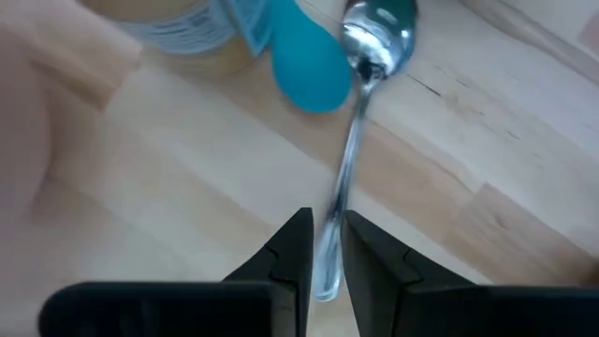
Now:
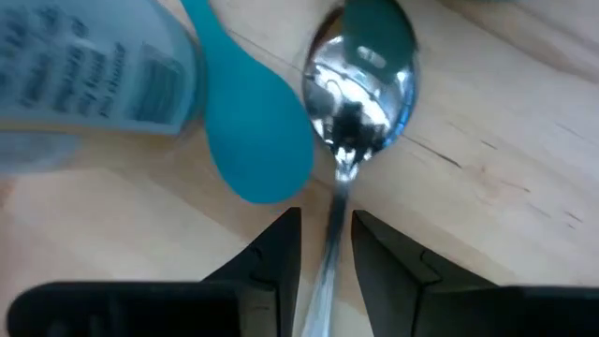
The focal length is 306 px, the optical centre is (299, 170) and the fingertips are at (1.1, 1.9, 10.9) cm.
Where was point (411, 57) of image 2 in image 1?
[413, 20]
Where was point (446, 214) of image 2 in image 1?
[431, 130]
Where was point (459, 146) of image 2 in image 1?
[441, 83]
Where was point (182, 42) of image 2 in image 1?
out of view
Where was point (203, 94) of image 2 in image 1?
[271, 33]
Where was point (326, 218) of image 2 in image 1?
[346, 134]
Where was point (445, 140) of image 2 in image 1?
[433, 78]
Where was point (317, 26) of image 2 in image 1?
out of view
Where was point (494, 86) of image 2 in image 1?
[467, 44]
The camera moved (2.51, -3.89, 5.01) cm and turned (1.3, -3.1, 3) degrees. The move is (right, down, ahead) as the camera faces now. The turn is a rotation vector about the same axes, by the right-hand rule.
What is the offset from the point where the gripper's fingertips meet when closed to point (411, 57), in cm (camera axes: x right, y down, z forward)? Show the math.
Match in image 1: (413, 20)
Lens distortion: small
Corrected for the turn = (413, 20) rotated by (-1.3, 3.1, -3) degrees = (423, 19)
Parallax in y = 19 - 57 = -38 px
Pixels from centre = 19 - 170 = -151 px
Depth = (focal length × move down - pixels from centre × move ahead) / parallax = (306 × (-3.89) - (-151) × 5.01) / (-38) = (-1190.34 - (-756.51)) / (-38) = -433.83 / (-38) = 11.4 cm
Right of the camera = (x - centre x) × depth / focal length = (411 - 299) × 11.4 / 306 = 4.2 cm
Down from the camera = (y - centre y) × depth / focal length = (57 - 170) × 11.4 / 306 = -4.2 cm
From the fingertips = (right, down, depth) - fingertips = (4.2, -4.2, 11.4) - (1.1, 1.9, 10.9) = (3.1, -6.1, 0.5) cm
Between the fingers? no
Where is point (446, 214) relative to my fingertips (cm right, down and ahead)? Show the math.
Match in image 1: (431, 130)
Lens distortion: small
Corrected for the turn = (431, 130) rotated by (-1.3, 3.1, -3) degrees = (449, 129)
Parallax in y = 129 - 214 = -85 px
Pixels from centre = 129 - 170 = -41 px
Depth = (focal length × move down - pixels from centre × move ahead) / parallax = (306 × (-3.89) - (-41) × 5.01) / (-85) = (-1190.34 - (-205.41)) / (-85) = -984.93 / (-85) = 11.6 cm
Right of the camera = (x - centre x) × depth / focal length = (446 - 299) × 11.6 / 306 = 5.6 cm
Down from the camera = (y - centre y) × depth / focal length = (214 - 170) × 11.6 / 306 = 1.7 cm
From the fingertips = (right, down, depth) - fingertips = (5.6, 1.7, 11.6) - (1.1, 1.9, 10.9) = (4.5, -0.2, 0.7) cm
Between the fingers? maybe
